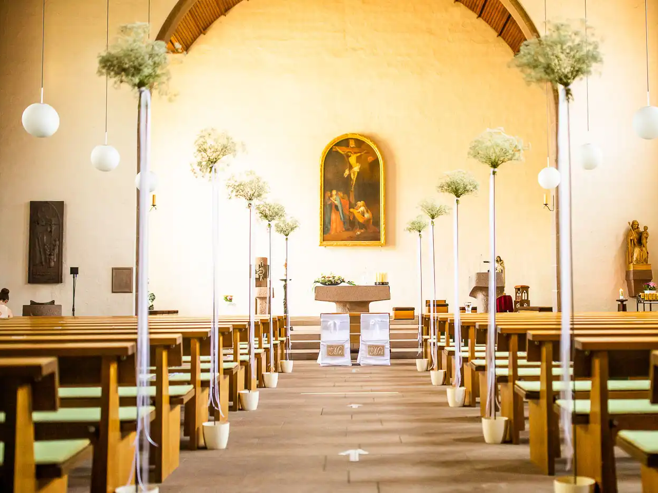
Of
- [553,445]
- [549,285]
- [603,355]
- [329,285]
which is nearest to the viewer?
[603,355]

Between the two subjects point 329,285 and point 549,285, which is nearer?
point 329,285

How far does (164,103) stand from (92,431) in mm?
11349

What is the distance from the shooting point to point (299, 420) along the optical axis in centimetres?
464

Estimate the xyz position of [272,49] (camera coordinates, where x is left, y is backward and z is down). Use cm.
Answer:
(112, -1311, -393)

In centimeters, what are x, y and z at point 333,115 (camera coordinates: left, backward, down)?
(-9, -1293, -257)

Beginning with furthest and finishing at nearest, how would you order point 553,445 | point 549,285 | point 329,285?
point 549,285 → point 329,285 → point 553,445

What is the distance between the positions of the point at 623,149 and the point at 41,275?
9.10 meters

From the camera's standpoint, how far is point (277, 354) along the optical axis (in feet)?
25.9

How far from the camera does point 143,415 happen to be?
273cm

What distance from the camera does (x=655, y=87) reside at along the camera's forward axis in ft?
33.4

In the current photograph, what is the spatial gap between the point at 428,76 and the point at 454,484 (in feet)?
36.1

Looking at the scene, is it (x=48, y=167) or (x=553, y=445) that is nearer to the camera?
(x=553, y=445)

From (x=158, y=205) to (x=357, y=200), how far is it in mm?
3844

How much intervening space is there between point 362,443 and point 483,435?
78 cm

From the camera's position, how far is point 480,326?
4.46m

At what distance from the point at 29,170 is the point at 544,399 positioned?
9.14m

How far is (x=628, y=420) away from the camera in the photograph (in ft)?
8.50

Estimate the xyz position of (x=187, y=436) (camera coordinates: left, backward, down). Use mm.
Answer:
(865, -4031, 1165)

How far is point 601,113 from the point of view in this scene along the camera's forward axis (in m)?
10.1

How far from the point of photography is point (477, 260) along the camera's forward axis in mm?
12531

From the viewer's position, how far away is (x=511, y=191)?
12629mm

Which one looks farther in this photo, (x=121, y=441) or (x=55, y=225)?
(x=55, y=225)
